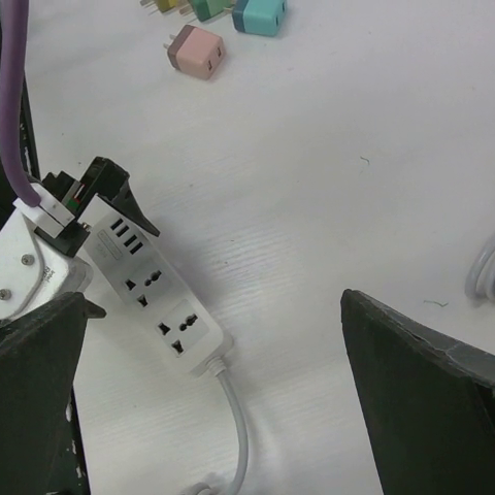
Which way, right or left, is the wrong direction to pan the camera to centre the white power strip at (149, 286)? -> right
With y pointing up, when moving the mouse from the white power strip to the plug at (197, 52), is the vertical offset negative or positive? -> positive
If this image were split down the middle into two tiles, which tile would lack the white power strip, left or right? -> right
